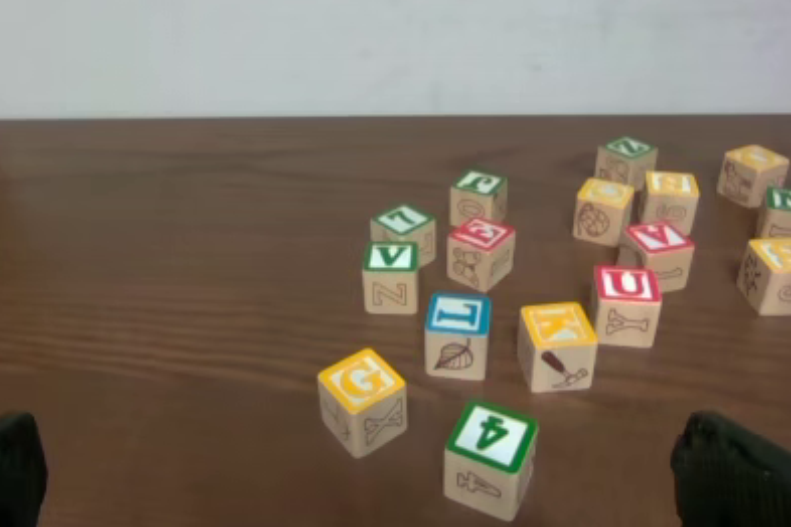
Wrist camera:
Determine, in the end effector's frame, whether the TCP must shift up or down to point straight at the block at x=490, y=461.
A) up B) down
B)
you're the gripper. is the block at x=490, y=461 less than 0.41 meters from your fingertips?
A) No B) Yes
B)
